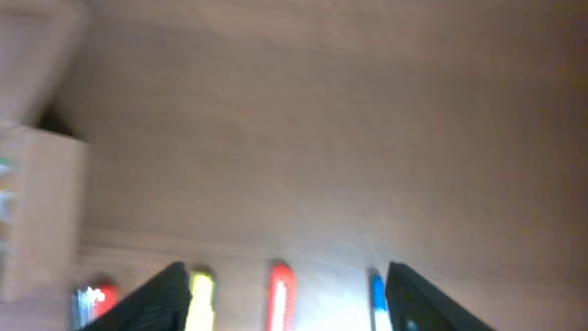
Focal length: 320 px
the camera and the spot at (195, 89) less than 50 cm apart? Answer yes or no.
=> Yes.
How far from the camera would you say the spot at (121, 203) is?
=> 34.4 cm.
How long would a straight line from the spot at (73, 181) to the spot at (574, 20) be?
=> 67.4 cm.
